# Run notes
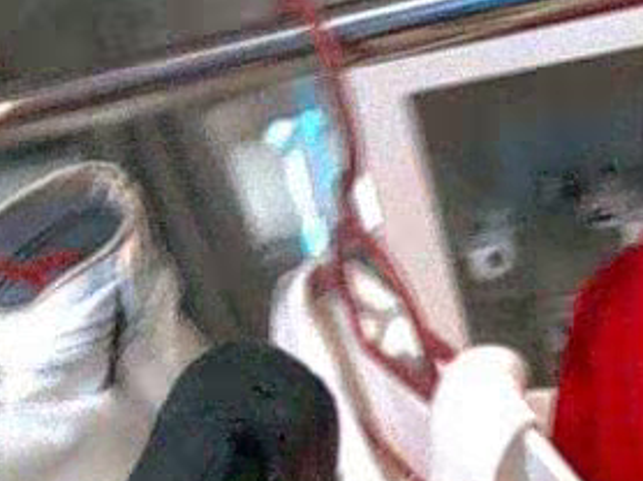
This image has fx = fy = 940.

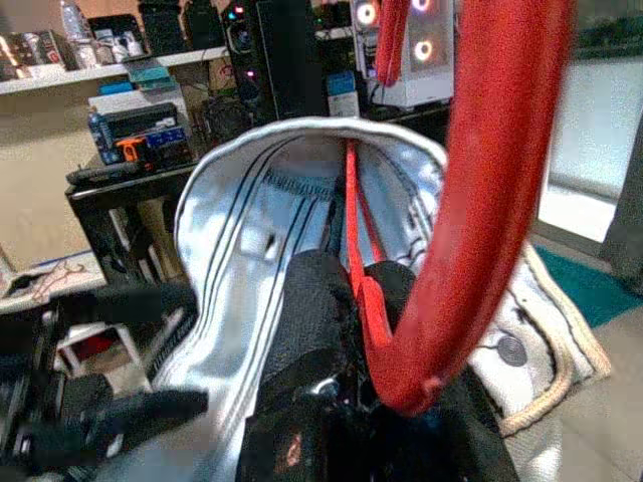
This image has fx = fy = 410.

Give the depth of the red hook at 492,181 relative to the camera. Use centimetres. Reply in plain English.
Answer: 4.7 centimeters.
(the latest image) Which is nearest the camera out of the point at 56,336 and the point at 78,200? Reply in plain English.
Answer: The point at 56,336 is closest.
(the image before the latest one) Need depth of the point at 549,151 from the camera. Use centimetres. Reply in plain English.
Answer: 89.7 centimeters, roughly.
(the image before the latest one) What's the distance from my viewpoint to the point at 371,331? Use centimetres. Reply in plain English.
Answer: 36.4 centimeters from the camera.
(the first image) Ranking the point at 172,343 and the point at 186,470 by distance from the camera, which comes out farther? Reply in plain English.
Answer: The point at 172,343 is further away.
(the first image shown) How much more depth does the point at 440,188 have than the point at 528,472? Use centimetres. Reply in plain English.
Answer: The point at 440,188 is 62.3 centimeters farther back.
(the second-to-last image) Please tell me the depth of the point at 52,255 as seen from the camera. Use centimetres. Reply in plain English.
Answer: The depth is 43.6 centimeters.
